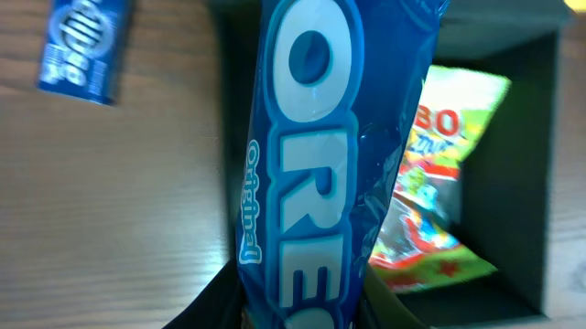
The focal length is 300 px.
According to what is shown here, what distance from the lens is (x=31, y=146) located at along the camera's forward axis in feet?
0.654

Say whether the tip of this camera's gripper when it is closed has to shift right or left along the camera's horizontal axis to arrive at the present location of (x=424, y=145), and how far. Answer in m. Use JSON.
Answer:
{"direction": "right", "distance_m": 0.096}

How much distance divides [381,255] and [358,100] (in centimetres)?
17.3

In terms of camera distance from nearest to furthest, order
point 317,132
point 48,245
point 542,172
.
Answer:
point 317,132 → point 542,172 → point 48,245

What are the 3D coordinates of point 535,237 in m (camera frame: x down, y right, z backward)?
(0.047, 0.154, -0.189)

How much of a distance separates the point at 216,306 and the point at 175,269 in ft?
0.603

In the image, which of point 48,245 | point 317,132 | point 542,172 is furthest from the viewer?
point 48,245

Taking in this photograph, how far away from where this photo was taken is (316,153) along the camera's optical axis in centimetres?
6.1

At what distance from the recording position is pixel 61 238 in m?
0.208

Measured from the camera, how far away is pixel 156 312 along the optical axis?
22.3 cm

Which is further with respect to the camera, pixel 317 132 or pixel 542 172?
pixel 542 172

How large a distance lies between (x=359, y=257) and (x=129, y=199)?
0.199 metres

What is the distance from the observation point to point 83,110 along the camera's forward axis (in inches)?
7.98

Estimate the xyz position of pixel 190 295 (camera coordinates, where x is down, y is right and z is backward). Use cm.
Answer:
(10.1, -8.0, -22.7)

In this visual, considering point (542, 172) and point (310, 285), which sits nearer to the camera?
point (310, 285)

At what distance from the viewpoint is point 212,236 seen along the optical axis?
0.739 feet

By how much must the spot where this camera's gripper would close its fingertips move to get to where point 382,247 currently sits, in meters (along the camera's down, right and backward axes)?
(0.025, 0.062, -0.115)

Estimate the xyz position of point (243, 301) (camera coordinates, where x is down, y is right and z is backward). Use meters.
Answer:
(0.036, -0.014, -0.078)

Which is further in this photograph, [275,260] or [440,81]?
[440,81]

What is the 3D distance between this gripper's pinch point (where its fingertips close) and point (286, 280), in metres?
0.033

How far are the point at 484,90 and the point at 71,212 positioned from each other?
12.03 inches

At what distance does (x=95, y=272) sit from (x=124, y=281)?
0.80 inches

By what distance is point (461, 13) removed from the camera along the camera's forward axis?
0.521 feet

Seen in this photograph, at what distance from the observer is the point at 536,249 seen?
0.619 ft

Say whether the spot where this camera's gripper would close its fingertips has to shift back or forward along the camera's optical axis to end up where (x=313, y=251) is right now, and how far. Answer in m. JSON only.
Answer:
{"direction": "back", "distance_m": 0.033}

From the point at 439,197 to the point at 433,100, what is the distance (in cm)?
7.8

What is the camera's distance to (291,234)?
0.205ft
